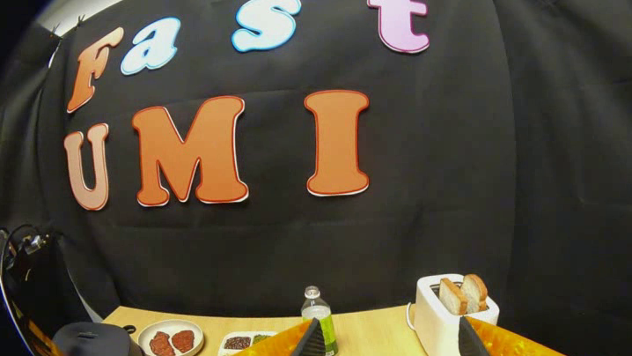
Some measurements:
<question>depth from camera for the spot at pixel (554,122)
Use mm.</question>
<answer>583 millimeters.</answer>
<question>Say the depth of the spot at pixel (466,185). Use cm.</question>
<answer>Roughly 77.3 centimeters from the viewpoint.</answer>
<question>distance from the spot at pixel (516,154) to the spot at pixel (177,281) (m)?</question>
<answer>About 1.191 meters apart.</answer>
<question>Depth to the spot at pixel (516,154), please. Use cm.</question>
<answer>That's 74.0 centimeters.</answer>
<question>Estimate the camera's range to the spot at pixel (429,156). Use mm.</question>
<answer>It's 792 millimeters away.</answer>
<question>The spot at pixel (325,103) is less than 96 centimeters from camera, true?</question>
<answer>Yes</answer>
